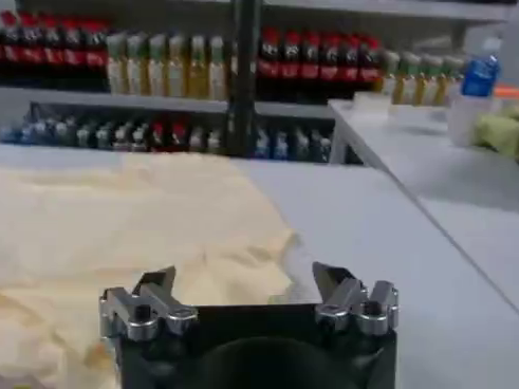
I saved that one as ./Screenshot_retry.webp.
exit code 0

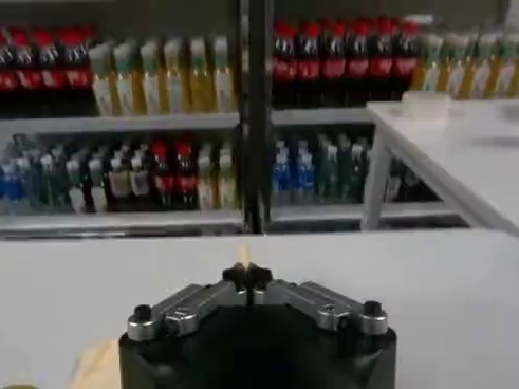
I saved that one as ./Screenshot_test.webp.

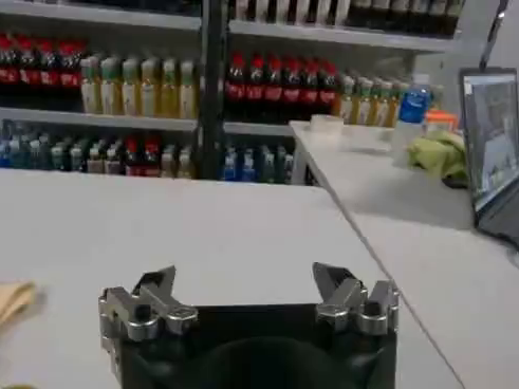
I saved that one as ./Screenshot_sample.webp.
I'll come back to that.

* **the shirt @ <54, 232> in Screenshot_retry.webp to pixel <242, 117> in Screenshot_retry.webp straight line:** 92.5 centimeters
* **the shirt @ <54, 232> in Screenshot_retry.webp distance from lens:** 34.6 centimeters
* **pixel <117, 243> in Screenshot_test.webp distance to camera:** 35.9 centimeters
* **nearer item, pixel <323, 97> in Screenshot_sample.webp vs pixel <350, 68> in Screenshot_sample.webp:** pixel <323, 97> in Screenshot_sample.webp
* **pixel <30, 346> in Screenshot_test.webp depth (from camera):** 24.5 centimeters
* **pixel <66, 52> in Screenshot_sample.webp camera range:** 123.8 centimeters
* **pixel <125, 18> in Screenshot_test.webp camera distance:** 121.7 centimeters
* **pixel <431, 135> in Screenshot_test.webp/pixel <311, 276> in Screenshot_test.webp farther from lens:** pixel <431, 135> in Screenshot_test.webp
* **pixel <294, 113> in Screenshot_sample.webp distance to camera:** 141.7 centimeters
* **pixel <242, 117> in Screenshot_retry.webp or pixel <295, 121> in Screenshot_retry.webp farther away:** pixel <295, 121> in Screenshot_retry.webp
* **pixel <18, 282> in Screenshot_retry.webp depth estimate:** 27.8 centimeters
